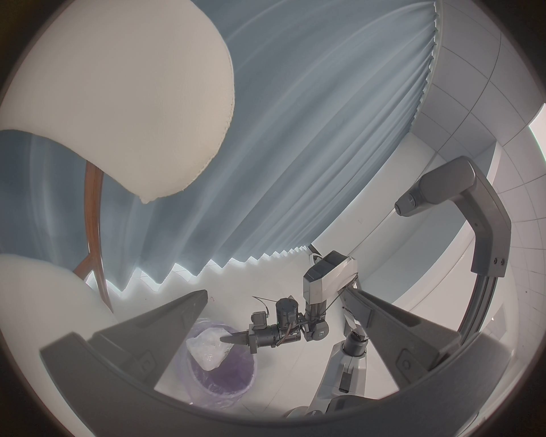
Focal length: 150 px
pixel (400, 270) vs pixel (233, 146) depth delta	4.3 ft.
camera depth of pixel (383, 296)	5.4 ft.
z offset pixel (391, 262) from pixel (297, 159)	3.9 ft.
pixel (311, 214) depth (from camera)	4.3 ft.
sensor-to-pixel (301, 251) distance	7.3 ft.
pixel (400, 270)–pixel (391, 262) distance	0.7 ft.
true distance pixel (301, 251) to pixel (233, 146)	6.8 ft.
